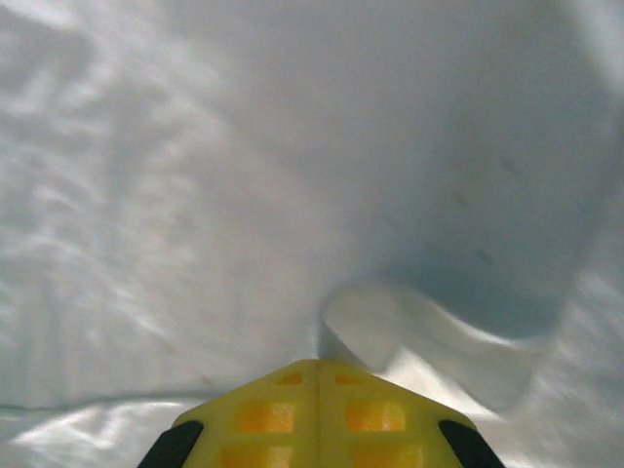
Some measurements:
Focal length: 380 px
- i need the depth for the t-shirt at (196, 196)
Use millimetres. A rough figure will do. Tell me briefly.
- Roughly 157 mm.
- How far from the camera would you say point (406, 399) is (millimetres)? A rough figure will do. Answer in a sentence.
- I'd estimate 71 mm.
- What's the z-distance of point (500, 325) from the camera (millimetres)? A rough figure will do. Tell me briefly.
- Depth: 115 mm.
- Guess how far point (105, 329) is from the lens. Use millimetres. A rough figure will do. Tell me briefly.
- Roughly 220 mm from the viewpoint.
- Estimate depth: point (177, 170). Use millimetres. A rough figure will do. Tell me briefly.
- 158 mm, roughly.
- Compare point (338, 359) with point (458, 17): which one is closer to the camera? Answer in a sentence.
- Point (458, 17) is nearer.
- How far are point (500, 325) and the t-shirt at (196, 196) from each other (millimetres)? A rough figure will do. Tell me briefly.
- Approximately 121 mm.
